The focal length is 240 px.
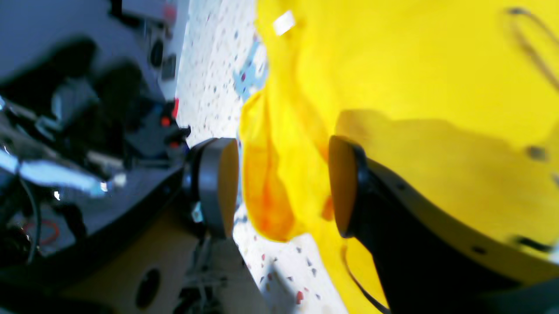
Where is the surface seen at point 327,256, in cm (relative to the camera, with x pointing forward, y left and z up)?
(19.7, -3.9, -8.2)

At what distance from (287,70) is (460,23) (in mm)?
144

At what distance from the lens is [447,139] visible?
0.141m

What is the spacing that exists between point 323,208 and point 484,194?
4.24 inches

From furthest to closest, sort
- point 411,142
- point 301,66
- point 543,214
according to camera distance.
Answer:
point 301,66, point 411,142, point 543,214

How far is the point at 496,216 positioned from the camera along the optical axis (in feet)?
0.403

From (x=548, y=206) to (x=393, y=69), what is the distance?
0.112 meters

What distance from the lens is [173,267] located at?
0.246 feet

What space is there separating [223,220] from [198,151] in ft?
0.086

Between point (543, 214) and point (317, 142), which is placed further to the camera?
point (317, 142)

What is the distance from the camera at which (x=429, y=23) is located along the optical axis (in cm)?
15.1

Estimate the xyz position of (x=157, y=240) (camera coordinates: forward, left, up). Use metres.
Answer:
(0.066, 0.034, -0.023)

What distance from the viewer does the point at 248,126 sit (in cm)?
27.9

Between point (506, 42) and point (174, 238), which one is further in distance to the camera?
point (506, 42)

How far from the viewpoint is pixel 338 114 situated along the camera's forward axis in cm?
19.9

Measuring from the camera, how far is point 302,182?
223 mm

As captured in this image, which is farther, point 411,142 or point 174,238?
point 411,142

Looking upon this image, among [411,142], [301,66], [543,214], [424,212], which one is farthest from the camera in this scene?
[301,66]

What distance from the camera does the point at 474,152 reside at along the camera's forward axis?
132mm

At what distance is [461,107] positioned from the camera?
0.449 feet

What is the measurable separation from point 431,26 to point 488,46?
0.119 ft

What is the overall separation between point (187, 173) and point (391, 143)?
5.42 inches

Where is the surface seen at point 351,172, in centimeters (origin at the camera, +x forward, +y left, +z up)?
(8.8, -2.6, -0.6)
